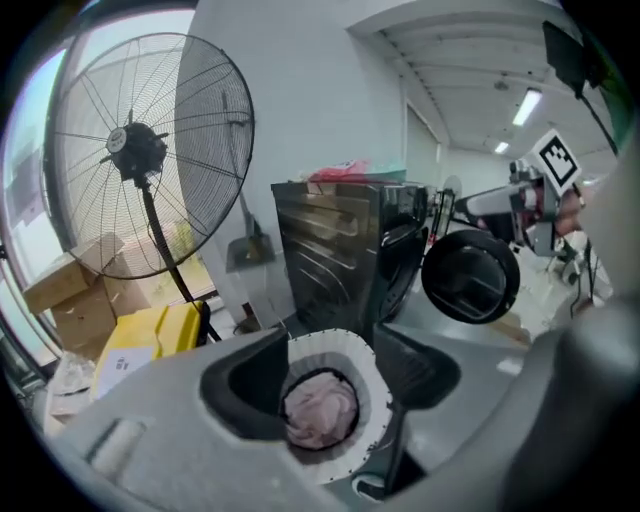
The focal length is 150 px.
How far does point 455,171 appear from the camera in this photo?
371.7 centimetres

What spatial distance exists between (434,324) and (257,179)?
1.48 m

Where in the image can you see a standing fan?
[139, 161]

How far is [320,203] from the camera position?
0.39 meters

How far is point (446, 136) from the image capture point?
3071 mm

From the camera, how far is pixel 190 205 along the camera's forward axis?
541 millimetres

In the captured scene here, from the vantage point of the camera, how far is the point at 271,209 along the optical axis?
87.0 cm

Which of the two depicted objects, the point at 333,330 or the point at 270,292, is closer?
the point at 333,330

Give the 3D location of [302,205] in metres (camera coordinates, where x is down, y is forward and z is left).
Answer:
(-0.151, 0.462, 0.077)

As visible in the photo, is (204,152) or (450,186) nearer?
(204,152)

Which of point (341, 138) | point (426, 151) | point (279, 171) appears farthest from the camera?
point (426, 151)

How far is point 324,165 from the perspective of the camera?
1.01 meters

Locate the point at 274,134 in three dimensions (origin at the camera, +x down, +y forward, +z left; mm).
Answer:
(-679, 704, 299)

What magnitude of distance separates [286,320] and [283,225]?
676 mm

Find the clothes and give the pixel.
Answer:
(321, 408)

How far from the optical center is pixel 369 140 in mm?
1219

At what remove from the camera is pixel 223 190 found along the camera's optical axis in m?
0.63

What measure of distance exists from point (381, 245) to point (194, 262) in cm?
121.6

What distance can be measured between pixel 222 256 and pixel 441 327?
1.48m
